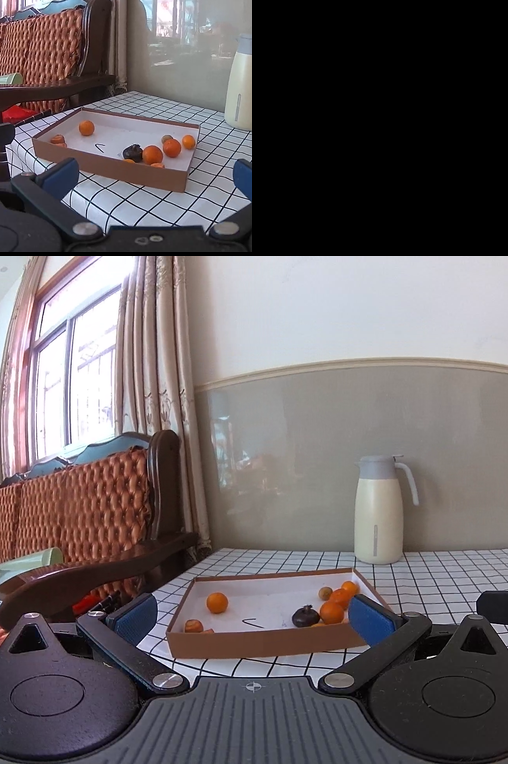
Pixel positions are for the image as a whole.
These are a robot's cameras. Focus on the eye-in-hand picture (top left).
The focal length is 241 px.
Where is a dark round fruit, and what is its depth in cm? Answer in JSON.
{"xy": [133, 152], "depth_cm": 47.7}
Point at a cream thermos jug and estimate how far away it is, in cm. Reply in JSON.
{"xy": [251, 83], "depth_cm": 61.6}
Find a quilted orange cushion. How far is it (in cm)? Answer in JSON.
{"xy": [34, 46], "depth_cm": 111.9}
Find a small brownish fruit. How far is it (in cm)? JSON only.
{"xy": [167, 138], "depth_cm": 54.9}
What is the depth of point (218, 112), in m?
0.798
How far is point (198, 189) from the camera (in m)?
0.408
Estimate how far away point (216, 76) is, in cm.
82.0
